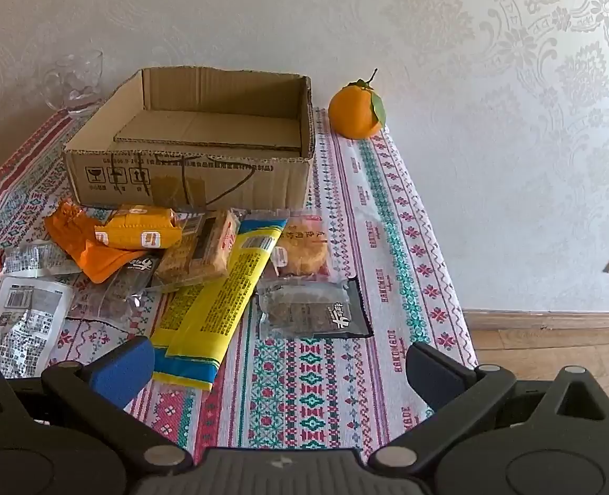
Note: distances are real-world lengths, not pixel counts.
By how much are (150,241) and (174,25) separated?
40.6cm

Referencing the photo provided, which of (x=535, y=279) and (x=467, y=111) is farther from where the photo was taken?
(x=535, y=279)

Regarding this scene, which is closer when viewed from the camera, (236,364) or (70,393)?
(70,393)

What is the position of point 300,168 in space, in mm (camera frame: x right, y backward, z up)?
(-4, -353, 71)

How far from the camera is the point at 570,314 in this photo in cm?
105.5

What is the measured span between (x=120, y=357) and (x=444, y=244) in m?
0.820

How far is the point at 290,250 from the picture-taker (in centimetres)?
33.8

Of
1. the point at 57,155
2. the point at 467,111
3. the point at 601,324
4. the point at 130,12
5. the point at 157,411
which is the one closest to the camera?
the point at 157,411

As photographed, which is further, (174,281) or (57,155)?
(57,155)

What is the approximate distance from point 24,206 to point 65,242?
123 mm

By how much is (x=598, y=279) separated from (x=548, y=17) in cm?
82.0

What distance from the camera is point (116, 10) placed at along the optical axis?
48.6 cm

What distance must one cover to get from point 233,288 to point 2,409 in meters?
0.229

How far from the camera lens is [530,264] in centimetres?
89.1

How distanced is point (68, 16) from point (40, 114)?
0.665ft

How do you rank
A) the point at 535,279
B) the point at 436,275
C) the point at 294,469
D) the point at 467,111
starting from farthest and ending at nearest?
1. the point at 535,279
2. the point at 467,111
3. the point at 436,275
4. the point at 294,469

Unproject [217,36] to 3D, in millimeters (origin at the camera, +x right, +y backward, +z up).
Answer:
(-130, -536, 328)

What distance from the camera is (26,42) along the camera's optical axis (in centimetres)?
48.9

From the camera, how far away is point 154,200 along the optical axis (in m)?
0.370

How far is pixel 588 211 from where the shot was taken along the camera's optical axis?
2.552 ft

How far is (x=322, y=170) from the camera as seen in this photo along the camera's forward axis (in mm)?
490

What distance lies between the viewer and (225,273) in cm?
28.8

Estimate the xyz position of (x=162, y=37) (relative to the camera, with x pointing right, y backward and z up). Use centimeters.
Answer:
(-21.9, -52.7, 33.3)
